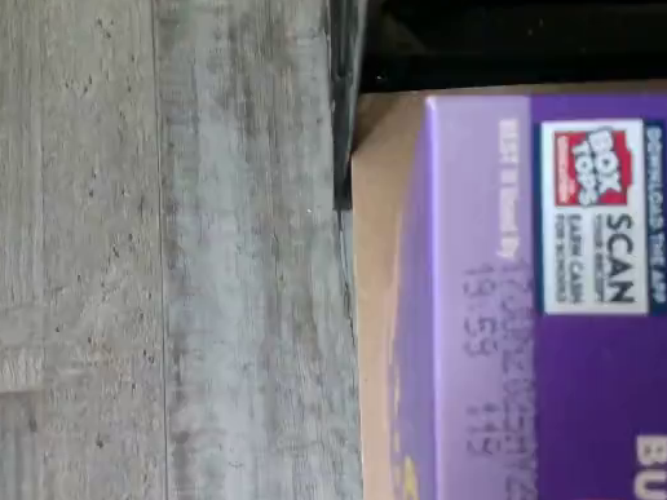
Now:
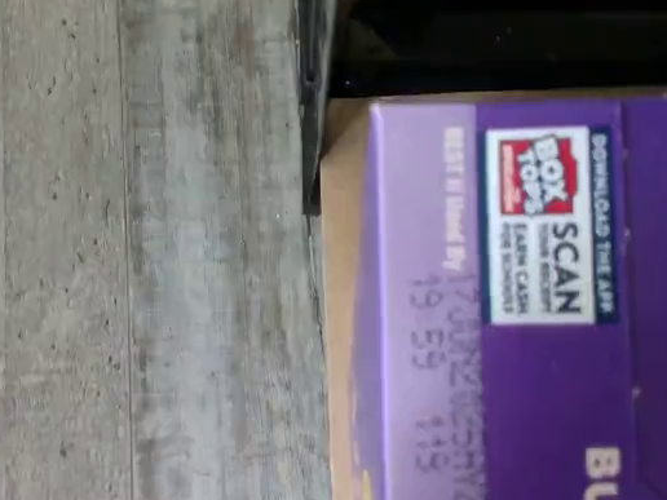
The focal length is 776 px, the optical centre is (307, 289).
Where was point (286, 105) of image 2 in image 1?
[317, 101]
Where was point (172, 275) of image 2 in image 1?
[205, 270]
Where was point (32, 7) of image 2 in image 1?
[69, 7]
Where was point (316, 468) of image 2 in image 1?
[347, 461]
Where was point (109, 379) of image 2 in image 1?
[143, 372]
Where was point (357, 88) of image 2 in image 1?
[388, 83]
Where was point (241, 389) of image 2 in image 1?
[272, 382]
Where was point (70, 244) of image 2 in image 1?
[106, 240]
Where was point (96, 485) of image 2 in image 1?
[131, 475]
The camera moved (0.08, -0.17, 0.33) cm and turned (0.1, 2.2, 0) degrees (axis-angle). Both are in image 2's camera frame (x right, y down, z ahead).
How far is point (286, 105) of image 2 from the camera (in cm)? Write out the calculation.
Same point in image 1: (317, 101)
Lens distortion: small
With the camera's turn undone = (317, 101) rotated by (-0.1, -2.2, 0) degrees = (287, 102)
Parallax in y = 102 - 105 = -3 px, too small to triangulate
Depth by eye ~ 38.1 cm
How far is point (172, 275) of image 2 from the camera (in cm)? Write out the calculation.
Same point in image 1: (205, 270)
Lens distortion: small
With the camera's turn undone = (205, 270) rotated by (-0.1, -2.2, 0) degrees = (175, 271)
Parallax in y = 271 - 275 = -4 px, too small to triangulate
Depth by eye ~ 37.0 cm
